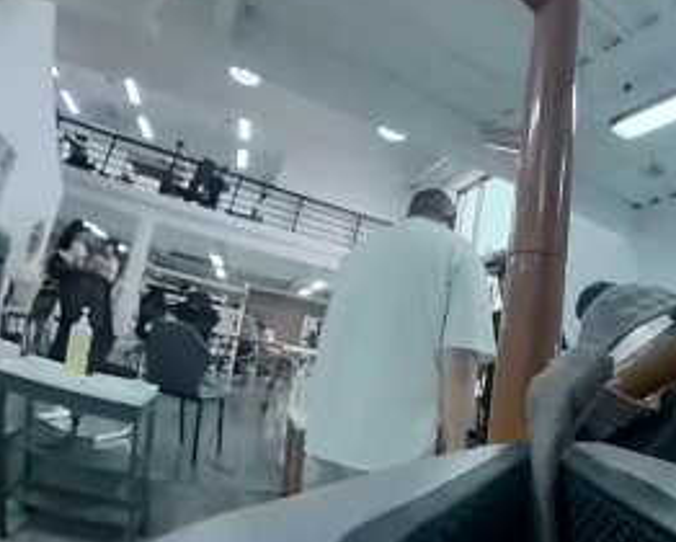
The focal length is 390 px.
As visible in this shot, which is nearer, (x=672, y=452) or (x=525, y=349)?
(x=672, y=452)

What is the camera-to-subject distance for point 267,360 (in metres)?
4.748

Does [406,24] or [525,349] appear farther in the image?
[406,24]

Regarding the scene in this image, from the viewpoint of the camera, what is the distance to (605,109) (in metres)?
1.984

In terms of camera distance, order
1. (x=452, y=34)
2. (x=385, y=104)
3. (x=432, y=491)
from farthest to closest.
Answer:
(x=385, y=104) → (x=452, y=34) → (x=432, y=491)

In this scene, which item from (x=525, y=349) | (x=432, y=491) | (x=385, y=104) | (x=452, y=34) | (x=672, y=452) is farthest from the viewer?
(x=385, y=104)

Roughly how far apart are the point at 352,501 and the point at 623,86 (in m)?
2.582

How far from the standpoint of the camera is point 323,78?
2481 millimetres

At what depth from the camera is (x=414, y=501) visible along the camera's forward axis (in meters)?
0.074

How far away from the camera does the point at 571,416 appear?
3.30 inches

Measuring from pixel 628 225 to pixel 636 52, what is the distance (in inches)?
86.79

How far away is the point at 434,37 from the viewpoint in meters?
2.004

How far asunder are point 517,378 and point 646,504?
0.113 m

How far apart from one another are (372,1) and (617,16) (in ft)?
4.266

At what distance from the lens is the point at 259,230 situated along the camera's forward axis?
5.776 metres

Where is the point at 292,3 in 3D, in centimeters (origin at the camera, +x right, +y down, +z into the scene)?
(-37.6, -148.2, 212.3)

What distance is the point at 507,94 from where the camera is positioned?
2231mm

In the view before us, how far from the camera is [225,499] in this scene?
2.018 m

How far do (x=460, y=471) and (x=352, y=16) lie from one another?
2476 millimetres

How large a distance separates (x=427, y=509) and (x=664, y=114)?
88.15 inches

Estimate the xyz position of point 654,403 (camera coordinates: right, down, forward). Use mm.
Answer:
(114, 56, 112)

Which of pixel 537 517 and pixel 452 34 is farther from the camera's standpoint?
pixel 452 34

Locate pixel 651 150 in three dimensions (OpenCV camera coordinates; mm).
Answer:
(2269, -954, 2195)
